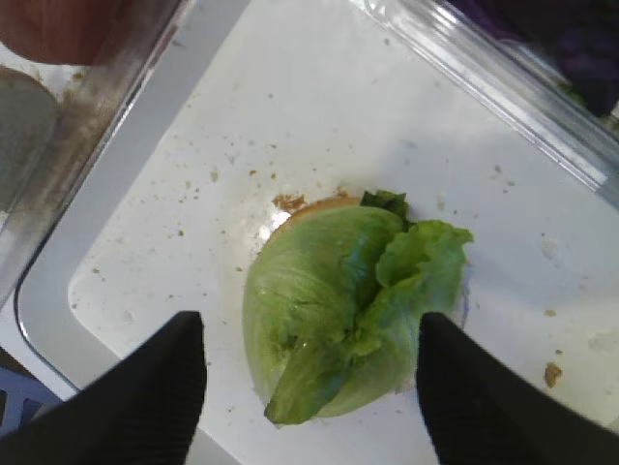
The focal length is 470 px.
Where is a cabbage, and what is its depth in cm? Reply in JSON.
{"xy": [342, 285], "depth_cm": 17.1}
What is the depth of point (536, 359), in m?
0.206
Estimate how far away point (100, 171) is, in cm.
21.6
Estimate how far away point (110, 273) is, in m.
0.245
